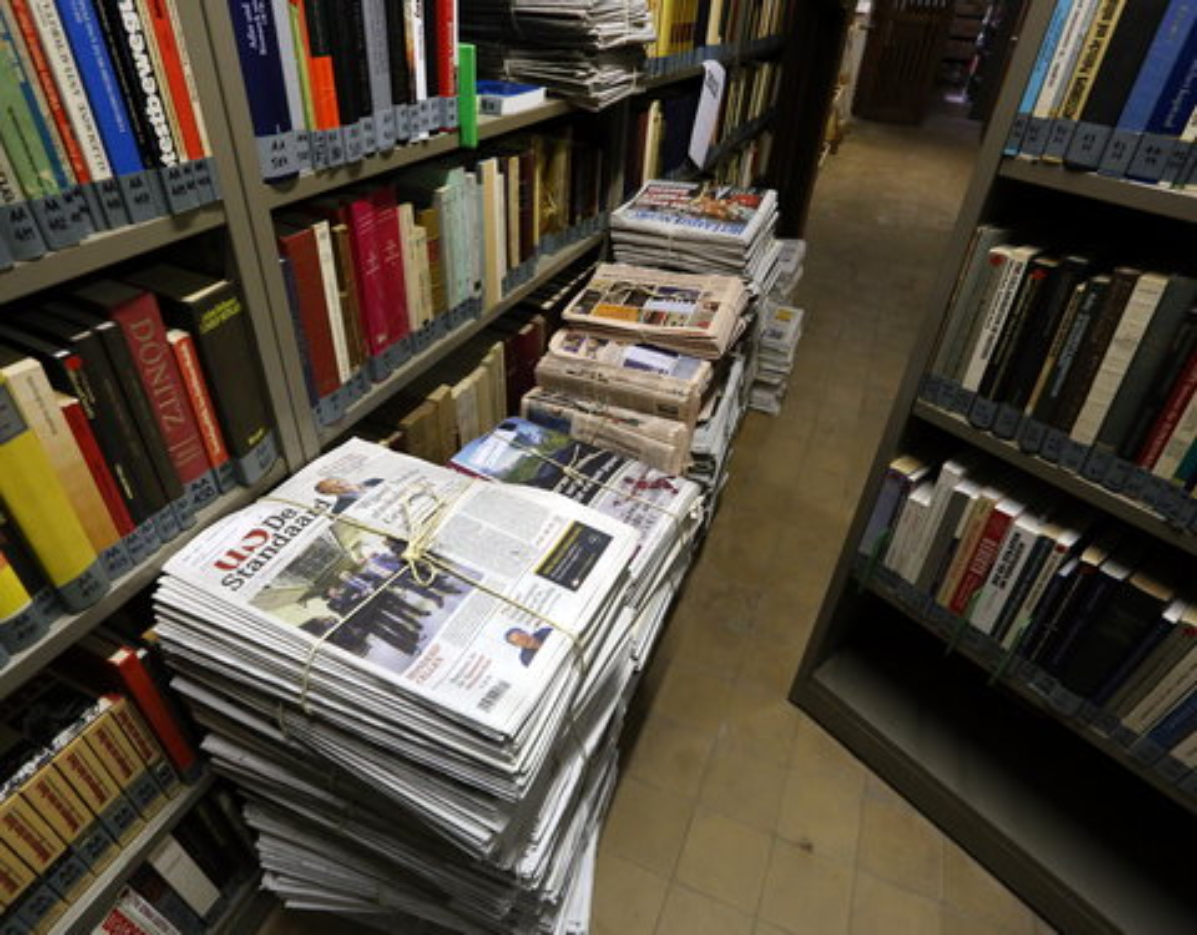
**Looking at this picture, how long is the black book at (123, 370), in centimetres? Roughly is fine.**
22

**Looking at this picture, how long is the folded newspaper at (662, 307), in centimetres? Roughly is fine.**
31

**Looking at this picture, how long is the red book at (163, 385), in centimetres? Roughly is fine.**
19

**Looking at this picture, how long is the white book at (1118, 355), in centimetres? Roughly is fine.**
22

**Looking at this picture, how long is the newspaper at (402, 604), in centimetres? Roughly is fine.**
44

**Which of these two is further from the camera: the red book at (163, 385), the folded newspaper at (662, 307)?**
folded newspaper

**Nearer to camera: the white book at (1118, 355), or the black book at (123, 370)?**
black book

